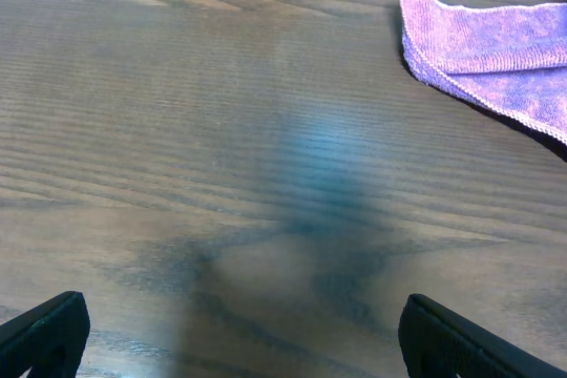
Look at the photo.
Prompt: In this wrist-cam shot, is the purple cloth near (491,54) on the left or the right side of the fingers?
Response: The answer is right.

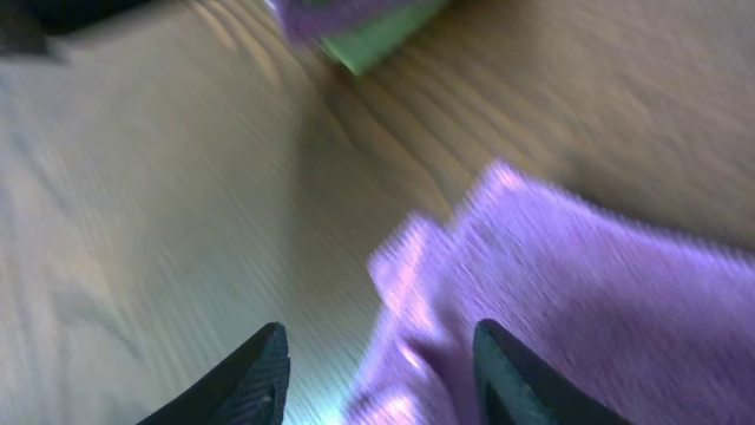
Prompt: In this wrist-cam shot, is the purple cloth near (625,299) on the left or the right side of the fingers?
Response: The answer is right.

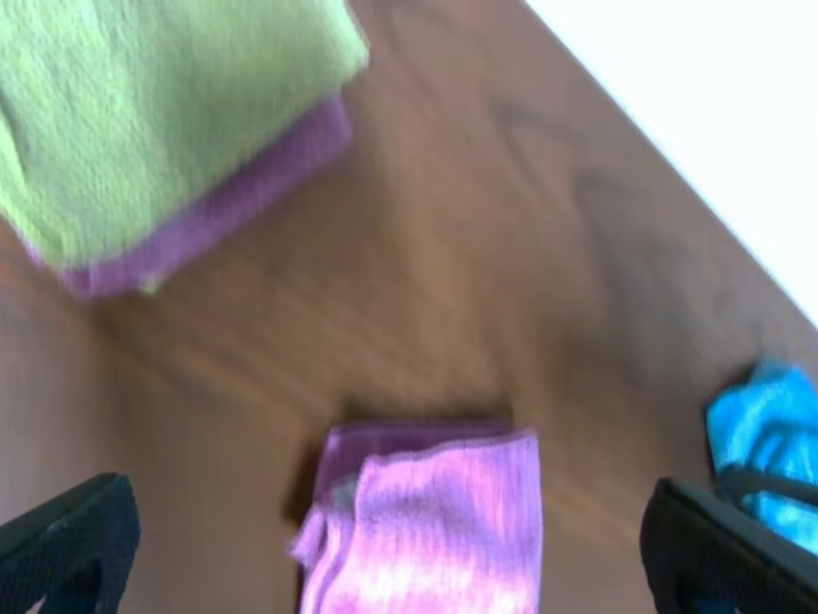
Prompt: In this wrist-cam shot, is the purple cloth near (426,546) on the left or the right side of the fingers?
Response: The answer is right.

